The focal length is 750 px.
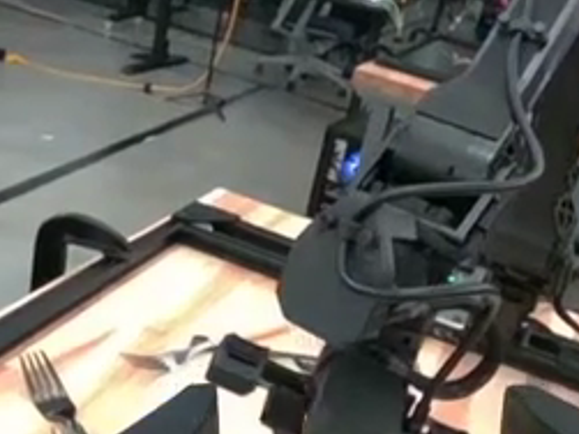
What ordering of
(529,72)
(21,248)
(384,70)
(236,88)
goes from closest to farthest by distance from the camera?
(529,72) < (384,70) < (21,248) < (236,88)

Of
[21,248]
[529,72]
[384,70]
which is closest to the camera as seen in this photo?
[529,72]

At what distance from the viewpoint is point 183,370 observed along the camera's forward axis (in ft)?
2.052

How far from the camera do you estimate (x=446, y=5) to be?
4469 mm

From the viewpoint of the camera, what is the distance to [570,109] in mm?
616

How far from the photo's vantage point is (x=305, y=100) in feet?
16.189

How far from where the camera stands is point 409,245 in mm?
400

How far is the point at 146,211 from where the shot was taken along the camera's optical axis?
2914 millimetres

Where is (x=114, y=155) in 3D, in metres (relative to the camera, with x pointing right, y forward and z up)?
(-0.781, 3.378, 0.266)

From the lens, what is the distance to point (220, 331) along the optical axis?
69.6 centimetres

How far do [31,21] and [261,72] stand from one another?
1.611 meters

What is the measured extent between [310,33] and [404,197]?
4637mm

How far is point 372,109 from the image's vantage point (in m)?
2.059

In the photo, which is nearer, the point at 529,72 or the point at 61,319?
the point at 529,72

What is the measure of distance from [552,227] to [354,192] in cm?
35.5

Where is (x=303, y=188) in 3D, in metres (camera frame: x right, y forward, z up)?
(0.065, 3.489, 0.126)

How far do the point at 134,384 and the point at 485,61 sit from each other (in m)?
0.360

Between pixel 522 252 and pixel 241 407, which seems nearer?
pixel 241 407

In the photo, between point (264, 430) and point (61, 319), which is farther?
point (61, 319)

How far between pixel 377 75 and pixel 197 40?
3.543 metres

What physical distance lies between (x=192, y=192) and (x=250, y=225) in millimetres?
2304

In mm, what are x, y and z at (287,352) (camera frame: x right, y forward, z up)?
(-2, 681, -125)

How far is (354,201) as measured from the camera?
1.295 ft
